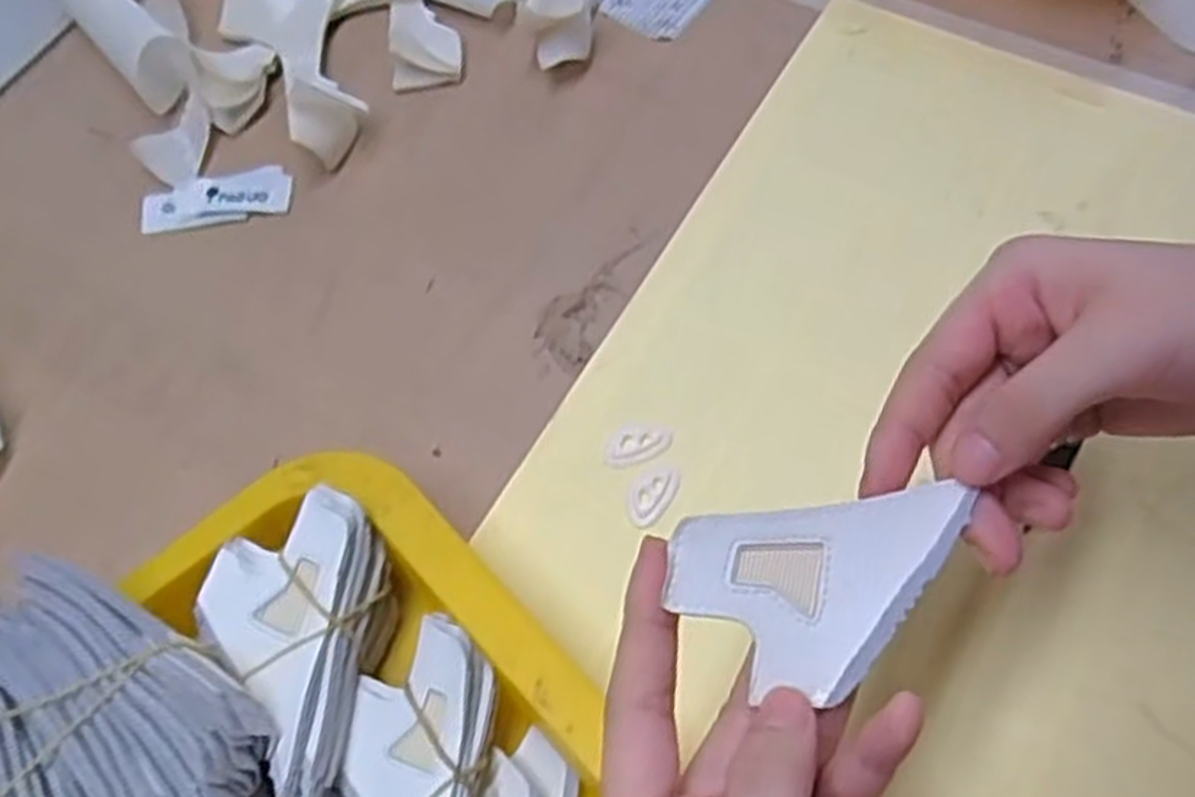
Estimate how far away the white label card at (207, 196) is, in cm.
44.7
